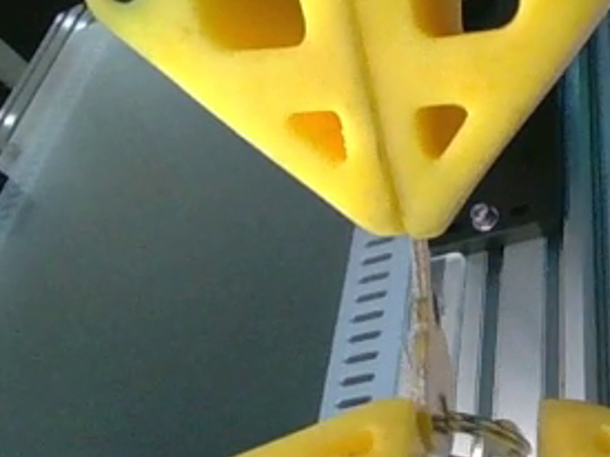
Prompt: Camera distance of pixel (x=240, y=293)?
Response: 50.1 cm.

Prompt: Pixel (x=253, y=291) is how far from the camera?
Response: 49.5 cm.

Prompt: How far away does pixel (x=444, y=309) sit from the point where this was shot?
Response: 40.2 cm.

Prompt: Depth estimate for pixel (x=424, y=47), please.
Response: 7.8 cm.

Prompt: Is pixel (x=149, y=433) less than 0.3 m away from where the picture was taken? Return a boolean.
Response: False

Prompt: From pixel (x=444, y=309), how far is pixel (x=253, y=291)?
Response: 13.0 cm.

